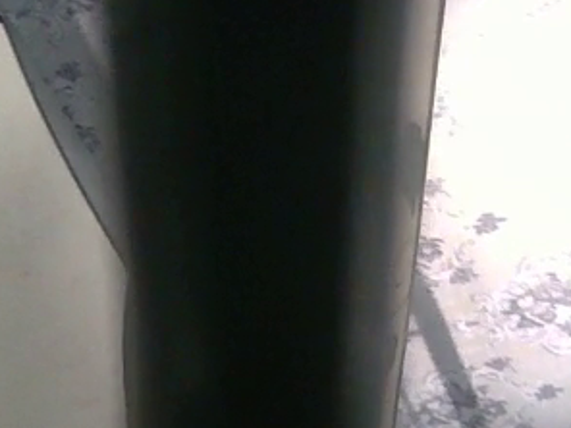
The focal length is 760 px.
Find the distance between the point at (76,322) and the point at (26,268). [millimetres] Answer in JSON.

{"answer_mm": 33}

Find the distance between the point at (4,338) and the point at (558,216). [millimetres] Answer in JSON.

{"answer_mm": 250}

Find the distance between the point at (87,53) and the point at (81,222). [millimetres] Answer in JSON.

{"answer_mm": 87}

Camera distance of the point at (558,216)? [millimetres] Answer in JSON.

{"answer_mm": 361}

